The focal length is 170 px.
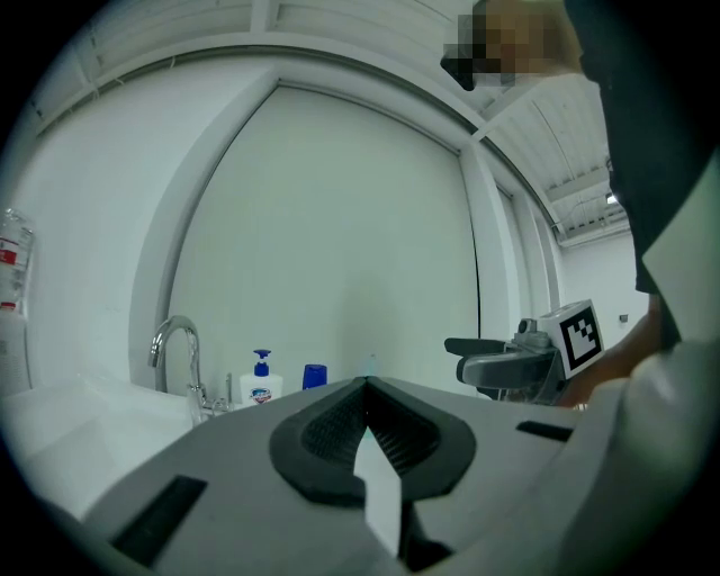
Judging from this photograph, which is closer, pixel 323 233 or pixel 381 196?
pixel 323 233

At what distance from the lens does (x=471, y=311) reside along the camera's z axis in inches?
35.11

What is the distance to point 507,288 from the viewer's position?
807 mm

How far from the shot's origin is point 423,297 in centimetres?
75.5

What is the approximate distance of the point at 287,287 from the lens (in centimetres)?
53.8

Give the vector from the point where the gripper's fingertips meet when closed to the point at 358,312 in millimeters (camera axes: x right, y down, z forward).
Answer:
(-19, 31, 512)

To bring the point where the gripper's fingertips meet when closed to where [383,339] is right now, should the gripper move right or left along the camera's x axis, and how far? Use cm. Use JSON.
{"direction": "right", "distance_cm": 7.6}

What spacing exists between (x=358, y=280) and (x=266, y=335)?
0.375m

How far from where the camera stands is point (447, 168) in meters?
1.052

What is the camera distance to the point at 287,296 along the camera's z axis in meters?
0.535

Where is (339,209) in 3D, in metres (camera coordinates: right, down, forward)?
(-0.091, -0.327, 0.654)

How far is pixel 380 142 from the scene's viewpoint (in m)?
0.827

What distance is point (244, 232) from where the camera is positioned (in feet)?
1.650

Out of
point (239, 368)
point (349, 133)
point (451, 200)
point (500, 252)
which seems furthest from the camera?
point (451, 200)

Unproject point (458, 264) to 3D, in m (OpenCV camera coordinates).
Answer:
(0.558, -0.142, 0.894)

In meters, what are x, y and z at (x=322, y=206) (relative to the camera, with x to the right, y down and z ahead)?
(-0.156, -0.332, 0.627)

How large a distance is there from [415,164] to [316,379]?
3.997ft

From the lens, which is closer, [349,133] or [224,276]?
[224,276]

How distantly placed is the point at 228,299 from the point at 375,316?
0.514m

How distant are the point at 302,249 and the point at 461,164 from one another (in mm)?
1507

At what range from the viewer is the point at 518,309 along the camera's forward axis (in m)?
0.821

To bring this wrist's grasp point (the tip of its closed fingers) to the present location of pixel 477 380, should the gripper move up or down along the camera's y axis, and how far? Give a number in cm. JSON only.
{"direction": "down", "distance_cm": 2.3}

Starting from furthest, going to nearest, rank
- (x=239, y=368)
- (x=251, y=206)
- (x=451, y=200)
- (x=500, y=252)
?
(x=451, y=200)
(x=500, y=252)
(x=251, y=206)
(x=239, y=368)

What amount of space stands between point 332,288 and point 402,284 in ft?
0.998

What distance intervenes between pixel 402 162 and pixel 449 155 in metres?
0.673

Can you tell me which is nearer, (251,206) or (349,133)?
(251,206)

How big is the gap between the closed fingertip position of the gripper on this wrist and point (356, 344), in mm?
513
